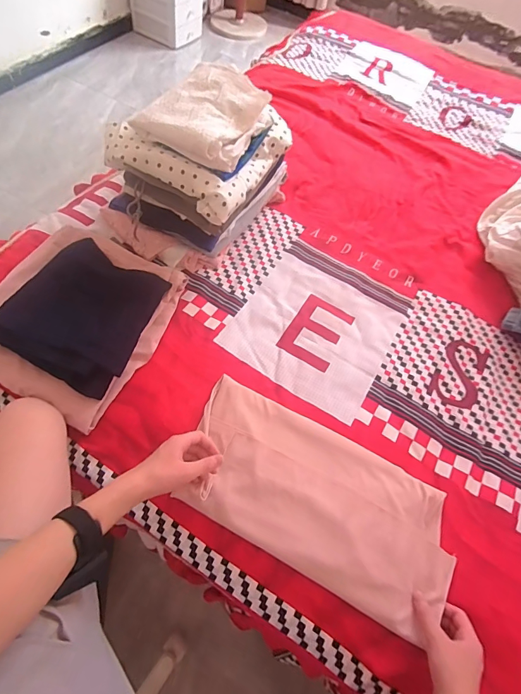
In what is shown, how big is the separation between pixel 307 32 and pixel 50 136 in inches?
47.57

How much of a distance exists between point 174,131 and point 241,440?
0.557 meters

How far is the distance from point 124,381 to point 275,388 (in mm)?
273

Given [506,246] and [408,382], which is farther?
[506,246]

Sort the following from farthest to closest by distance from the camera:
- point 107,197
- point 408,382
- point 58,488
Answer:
1. point 107,197
2. point 408,382
3. point 58,488

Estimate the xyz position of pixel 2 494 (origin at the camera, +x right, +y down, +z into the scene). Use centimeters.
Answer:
(-33.5, 19.1, 46.2)

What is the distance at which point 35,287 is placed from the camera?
631 mm

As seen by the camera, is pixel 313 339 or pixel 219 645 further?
pixel 219 645

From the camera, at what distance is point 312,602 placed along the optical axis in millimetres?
572

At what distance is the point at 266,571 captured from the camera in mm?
583

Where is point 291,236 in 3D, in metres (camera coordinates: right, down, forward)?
(0.071, -0.263, 0.909)

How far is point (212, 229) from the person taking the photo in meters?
0.750

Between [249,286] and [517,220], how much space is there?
674 mm

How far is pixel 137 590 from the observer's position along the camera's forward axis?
88.5cm

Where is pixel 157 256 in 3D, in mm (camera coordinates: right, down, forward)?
(-223, -194, 788)

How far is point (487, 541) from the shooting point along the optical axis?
0.633m

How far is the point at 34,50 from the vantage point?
1.770 m

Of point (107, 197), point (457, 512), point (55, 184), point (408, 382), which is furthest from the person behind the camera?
point (55, 184)

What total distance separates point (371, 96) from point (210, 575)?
1412 millimetres

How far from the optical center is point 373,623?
56.6cm

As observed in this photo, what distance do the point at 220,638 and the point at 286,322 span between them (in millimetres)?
749

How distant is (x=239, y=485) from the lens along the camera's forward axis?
60.2cm

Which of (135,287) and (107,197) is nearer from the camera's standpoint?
(135,287)
